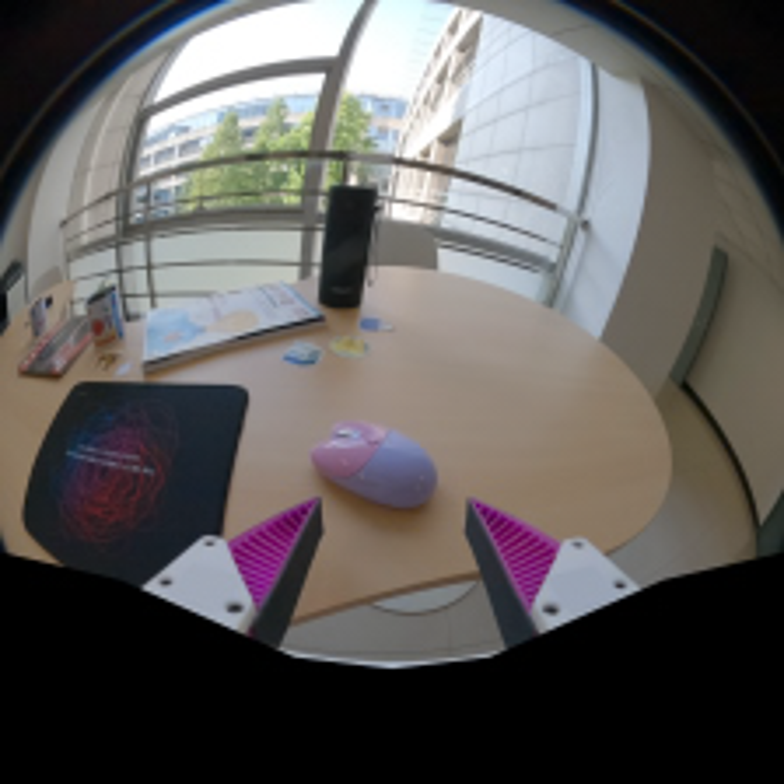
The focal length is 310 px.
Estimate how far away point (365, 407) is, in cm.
31.5
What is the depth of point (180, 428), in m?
0.24
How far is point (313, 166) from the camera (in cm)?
124.1
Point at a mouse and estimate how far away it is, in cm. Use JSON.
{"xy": [379, 463], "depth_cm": 21.5}
